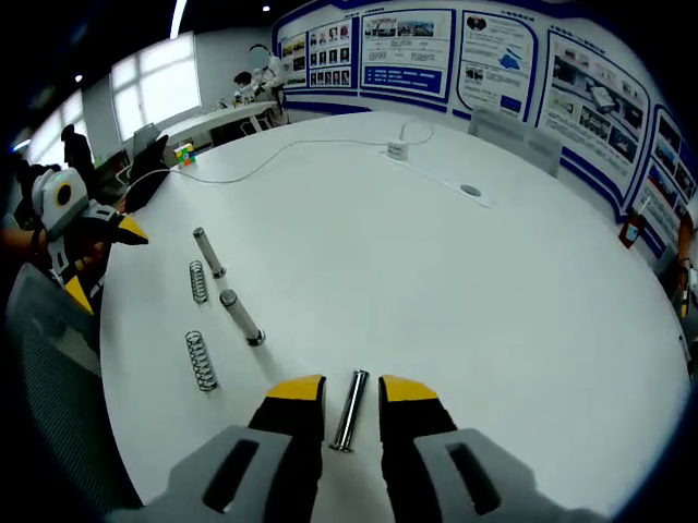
Input: please estimate depth for the spot at [200, 234]
Reply in plain English.
Output: About 17.1 cm.
Input: Looking at this photo, is the spot at [419, 320] farther from the camera than the table at [469, 282]? Answer yes or no.
Output: no
Input: Distance between the table at [469, 282] and the spot at [419, 320] please
Reply in plain English.
Output: 7.5 cm
Input: Checking: how far is the spot at [518, 122] from my camera right now? Reply in plain English.
Output: The camera is 61.5 cm from the spot at [518, 122].
